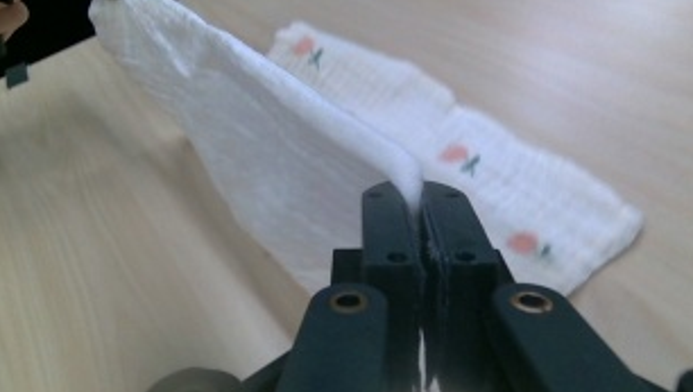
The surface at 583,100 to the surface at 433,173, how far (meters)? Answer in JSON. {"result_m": 0.111}
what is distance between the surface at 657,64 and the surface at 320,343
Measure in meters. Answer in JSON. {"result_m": 0.345}
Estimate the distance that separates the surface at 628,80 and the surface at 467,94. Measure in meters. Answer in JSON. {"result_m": 0.103}
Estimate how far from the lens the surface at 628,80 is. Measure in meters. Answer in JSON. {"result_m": 0.310}
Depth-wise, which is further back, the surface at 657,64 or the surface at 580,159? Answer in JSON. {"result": "surface at 657,64"}
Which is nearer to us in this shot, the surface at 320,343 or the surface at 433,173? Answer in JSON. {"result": "surface at 320,343"}
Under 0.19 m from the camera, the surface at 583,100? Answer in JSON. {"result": false}
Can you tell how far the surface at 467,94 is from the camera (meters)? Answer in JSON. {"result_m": 0.334}
